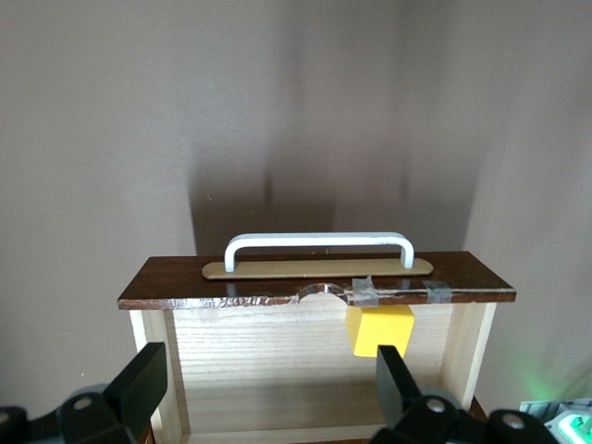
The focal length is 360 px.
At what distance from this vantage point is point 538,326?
55.2 cm

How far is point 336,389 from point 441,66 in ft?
1.253

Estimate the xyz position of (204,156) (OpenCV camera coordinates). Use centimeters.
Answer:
(-10.7, -7.7, 41.1)

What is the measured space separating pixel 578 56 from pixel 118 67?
19.52 inches

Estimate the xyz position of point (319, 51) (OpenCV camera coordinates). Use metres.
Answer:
(0.022, -0.180, 0.373)

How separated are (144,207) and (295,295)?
247 mm

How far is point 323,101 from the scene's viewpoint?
15.54 inches

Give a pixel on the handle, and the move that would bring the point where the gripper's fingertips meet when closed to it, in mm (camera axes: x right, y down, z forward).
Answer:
(319, 243), offset (29, -42, 144)

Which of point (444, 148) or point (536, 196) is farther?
point (536, 196)

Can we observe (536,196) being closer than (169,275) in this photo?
No

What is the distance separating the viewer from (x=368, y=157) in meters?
0.424

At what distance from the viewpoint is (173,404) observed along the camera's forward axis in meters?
0.381

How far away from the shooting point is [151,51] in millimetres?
364

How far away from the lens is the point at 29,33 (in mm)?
351

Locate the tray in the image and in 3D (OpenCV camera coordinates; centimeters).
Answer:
(260, 361), at (-4.1, 15.0, 38.9)

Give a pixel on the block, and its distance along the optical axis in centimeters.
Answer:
(378, 330), 32.5 centimeters

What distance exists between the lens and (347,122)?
405 mm

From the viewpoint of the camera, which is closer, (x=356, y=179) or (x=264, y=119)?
(x=264, y=119)

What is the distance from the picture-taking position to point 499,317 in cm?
54.0

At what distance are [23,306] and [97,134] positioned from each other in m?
0.271
